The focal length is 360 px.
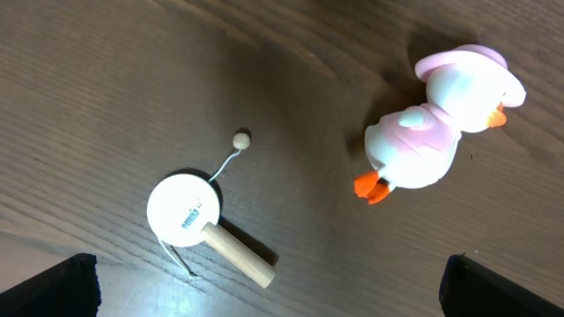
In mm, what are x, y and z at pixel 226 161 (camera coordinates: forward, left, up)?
(258, 41, -2)

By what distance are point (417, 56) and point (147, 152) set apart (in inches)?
8.35

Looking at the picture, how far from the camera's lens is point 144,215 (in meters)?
0.254

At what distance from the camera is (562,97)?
0.936 ft

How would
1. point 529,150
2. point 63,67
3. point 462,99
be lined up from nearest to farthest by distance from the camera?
point 462,99, point 63,67, point 529,150

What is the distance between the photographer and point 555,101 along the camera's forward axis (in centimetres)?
28.5

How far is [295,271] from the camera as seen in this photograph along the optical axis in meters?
0.266

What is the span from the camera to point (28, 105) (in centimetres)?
24.4

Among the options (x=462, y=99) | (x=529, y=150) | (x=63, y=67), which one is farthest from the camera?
(x=529, y=150)

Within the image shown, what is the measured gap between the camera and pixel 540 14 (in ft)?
0.929

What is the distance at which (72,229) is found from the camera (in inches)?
9.79

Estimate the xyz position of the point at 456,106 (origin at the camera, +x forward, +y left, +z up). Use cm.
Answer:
(22.8, -10.8, 3.3)

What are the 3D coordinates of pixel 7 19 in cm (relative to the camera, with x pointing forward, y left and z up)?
(24.2, 19.6, 9.9)

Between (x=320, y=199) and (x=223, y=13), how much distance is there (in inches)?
6.03

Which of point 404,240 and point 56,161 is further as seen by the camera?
point 404,240

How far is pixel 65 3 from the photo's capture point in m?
0.246

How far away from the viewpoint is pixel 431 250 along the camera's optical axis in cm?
27.6

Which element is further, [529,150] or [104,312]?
[529,150]

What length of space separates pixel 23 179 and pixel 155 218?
0.099 m

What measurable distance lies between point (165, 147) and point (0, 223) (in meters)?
0.128

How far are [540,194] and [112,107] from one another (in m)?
0.328

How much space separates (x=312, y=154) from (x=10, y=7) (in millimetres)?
241

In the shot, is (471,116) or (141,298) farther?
(141,298)
